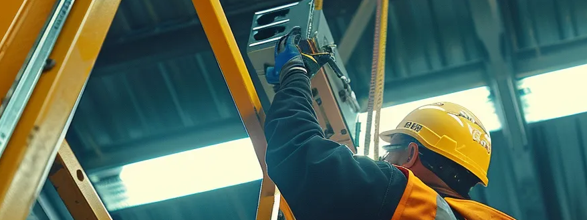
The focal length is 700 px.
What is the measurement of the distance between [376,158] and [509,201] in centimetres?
375

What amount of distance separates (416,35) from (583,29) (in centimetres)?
135

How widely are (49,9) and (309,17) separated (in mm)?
1593

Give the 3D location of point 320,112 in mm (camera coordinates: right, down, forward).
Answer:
(127, 12, 3186)

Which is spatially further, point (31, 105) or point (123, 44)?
point (123, 44)

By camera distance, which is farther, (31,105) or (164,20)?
(164,20)

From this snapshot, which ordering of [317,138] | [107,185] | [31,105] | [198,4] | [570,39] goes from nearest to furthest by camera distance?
[31,105] → [317,138] → [198,4] → [570,39] → [107,185]

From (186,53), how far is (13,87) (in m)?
4.40

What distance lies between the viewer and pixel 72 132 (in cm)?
636

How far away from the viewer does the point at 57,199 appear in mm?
6342

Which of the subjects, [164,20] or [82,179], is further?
[164,20]

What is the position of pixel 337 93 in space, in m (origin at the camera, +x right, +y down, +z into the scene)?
(0.21, -0.08, 3.19)

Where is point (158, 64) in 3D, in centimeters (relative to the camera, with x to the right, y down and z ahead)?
(-108, -37, 591)

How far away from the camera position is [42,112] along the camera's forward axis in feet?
4.33

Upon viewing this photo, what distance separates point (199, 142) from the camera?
20.0ft

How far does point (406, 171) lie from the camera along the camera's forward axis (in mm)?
2329

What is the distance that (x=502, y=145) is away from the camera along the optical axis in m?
5.99

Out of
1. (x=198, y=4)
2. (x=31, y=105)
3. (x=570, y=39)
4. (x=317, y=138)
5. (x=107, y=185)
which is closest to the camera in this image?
(x=31, y=105)

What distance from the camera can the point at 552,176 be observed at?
6.20 m

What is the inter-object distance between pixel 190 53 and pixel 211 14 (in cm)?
280

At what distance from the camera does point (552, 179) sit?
245 inches

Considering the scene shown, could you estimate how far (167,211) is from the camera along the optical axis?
268 inches

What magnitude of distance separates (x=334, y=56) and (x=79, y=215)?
3.99ft
